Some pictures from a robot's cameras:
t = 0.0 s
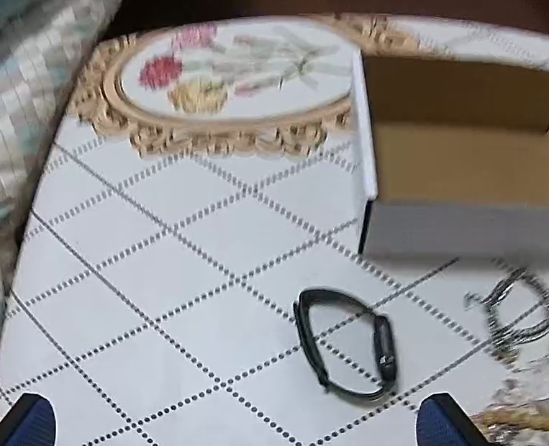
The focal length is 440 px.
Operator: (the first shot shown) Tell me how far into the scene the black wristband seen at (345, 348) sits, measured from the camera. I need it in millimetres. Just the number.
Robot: 260
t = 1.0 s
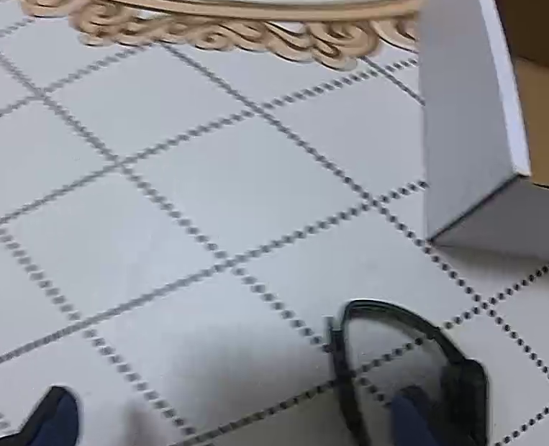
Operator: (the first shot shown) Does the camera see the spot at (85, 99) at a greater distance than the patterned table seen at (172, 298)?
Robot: Yes
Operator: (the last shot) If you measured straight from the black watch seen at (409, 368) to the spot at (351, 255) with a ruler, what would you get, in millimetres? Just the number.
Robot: 50
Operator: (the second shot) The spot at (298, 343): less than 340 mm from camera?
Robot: Yes
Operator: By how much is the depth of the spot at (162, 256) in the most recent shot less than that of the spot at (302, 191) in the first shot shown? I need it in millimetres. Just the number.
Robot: 147
